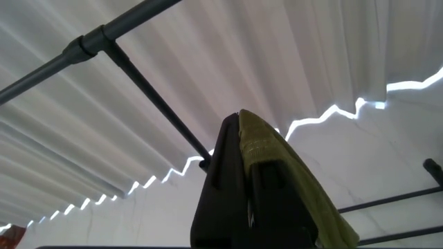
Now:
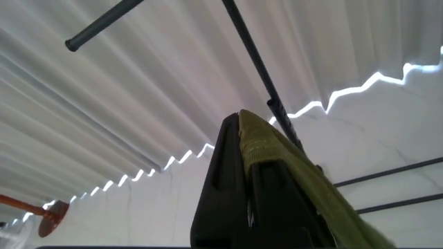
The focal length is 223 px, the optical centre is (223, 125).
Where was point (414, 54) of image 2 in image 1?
[365, 90]
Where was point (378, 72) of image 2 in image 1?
[334, 104]
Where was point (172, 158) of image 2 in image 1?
[136, 183]
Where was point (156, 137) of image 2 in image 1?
[117, 163]
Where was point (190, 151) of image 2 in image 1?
[154, 177]
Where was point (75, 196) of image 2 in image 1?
[32, 220]
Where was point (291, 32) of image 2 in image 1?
[246, 68]
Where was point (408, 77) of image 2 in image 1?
[361, 112]
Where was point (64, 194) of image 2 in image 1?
[21, 218]
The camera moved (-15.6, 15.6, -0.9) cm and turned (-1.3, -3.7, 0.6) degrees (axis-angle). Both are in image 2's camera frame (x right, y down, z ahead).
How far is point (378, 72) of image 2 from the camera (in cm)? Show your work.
In image 1: (334, 104)
Lens distortion: small
Corrected for the turn = (334, 104) rotated by (1.3, 3.7, -0.6) degrees = (353, 97)
Disparity in x = 353 - 378 = -25 px
Pixels from centre = 353 - 223 = 130 px
Depth = (focal length × move right - pixels from centre × move ahead) / disparity = (223 × (-15.6) - 130 × (-0.9)) / (-25) = (-3478.8 - (-117)) / (-25) = -3361.8 / (-25) = 134.5 cm
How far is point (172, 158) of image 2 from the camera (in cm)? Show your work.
In image 1: (136, 183)
Lens distortion: small
Corrected for the turn = (136, 183) rotated by (1.3, 3.7, -0.6) degrees = (153, 177)
Disparity in x = 153 - 172 = -19 px
Pixels from centre = 153 - 223 = -70 px
Depth = (focal length × move right - pixels from centre × move ahead) / disparity = (223 × (-15.6) - (-70) × (-0.9)) / (-19) = (-3478.8 - 63) / (-19) = -3541.8 / (-19) = 186.4 cm
